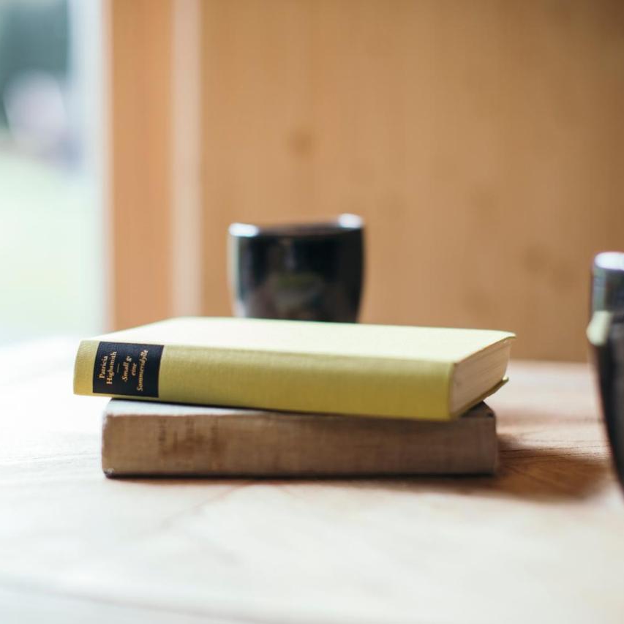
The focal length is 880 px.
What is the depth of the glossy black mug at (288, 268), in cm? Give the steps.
Opposite edges: (228, 268), (365, 268)
Physical span ≈ 12.6 cm
Span in the image = 365 − 228 = 137 px
Depth = focal length × physical span ÷ span in the image = 880 × 12.6 ÷ 137 = 80.9 cm
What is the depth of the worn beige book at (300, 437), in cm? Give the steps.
Opposite edges: (101, 437), (496, 437)
Physical span ≈ 24.1 cm
Span in the image = 496 − 101 = 395 px
Depth = focal length × physical span ÷ span in the image = 880 × 24.1 ÷ 395 = 53.7 cm
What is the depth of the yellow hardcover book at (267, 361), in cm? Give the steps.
Opposite edges: (76, 355), (505, 378)
Physical span ≈ 26.5 cm
Span in the image = √((505 − 76)² + (378 − 355)²) = 430 px
Depth = focal length × physical span ÷ span in the image = 880 × 26.5 ÷ 430 = 54.2 cm
